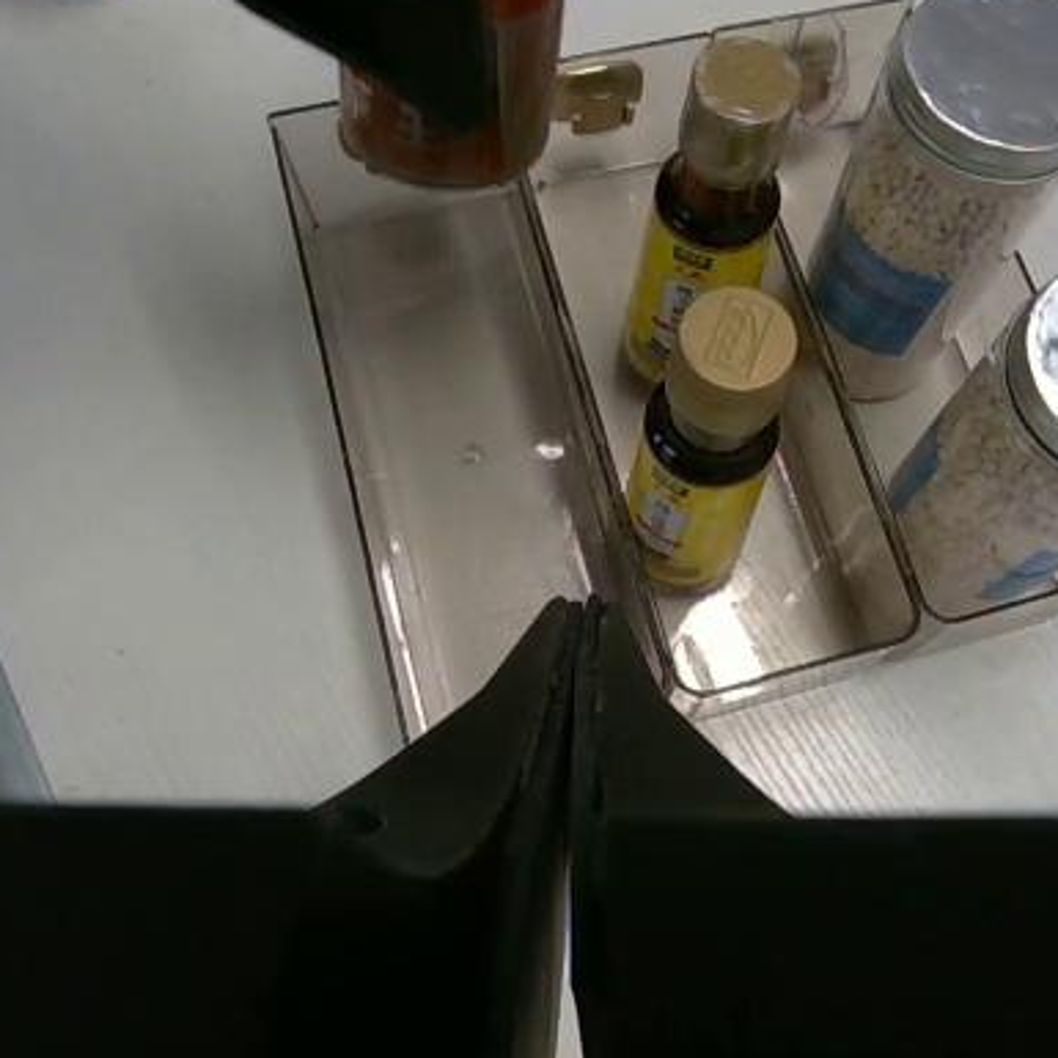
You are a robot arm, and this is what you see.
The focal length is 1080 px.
At what distance from the camera does the slim amber bottle near (718, 196) appear, in millimetres?
Answer: It's 296 millimetres away.
I'm curious how wide the gold cap near (743, 94) is. [millimetres]
Answer: Somewhere near 26 millimetres.
Compute the depth of the gold cap near (743, 94) in camera coordinates. [millimetres]
Answer: The depth is 267 millimetres.
How far do you reckon the gold cap near (743, 94) is from the slim amber bottle near (718, 196), in millimetres?
Answer: approx 33 millimetres
